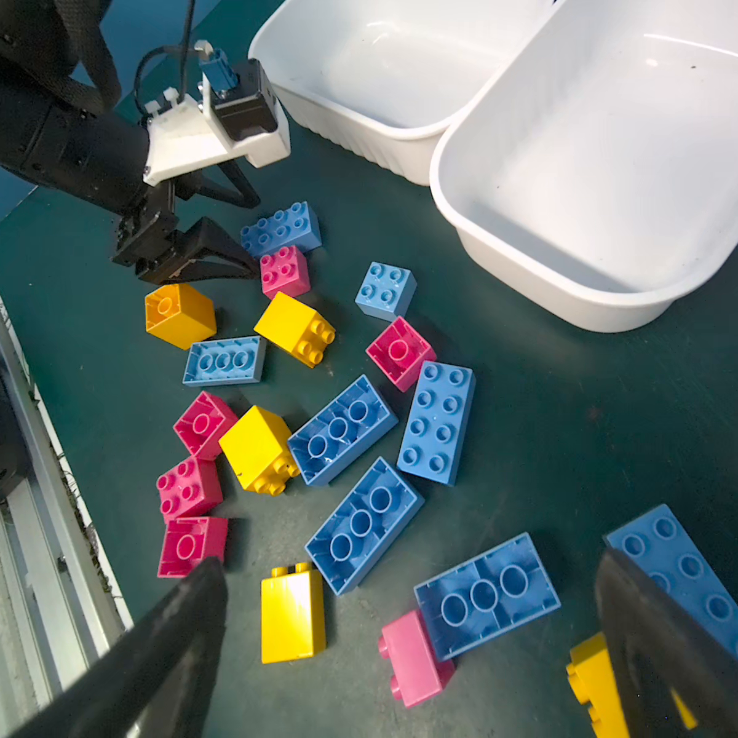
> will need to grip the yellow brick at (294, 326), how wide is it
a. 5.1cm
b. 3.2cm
b.
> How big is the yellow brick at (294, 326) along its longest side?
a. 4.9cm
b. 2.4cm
a.
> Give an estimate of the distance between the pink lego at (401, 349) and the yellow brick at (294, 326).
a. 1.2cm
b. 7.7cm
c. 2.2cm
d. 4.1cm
b.
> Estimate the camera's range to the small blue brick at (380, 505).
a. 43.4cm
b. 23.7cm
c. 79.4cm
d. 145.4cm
b.
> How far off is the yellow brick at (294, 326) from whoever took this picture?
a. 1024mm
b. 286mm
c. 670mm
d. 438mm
b.
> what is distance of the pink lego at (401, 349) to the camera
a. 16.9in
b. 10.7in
b.
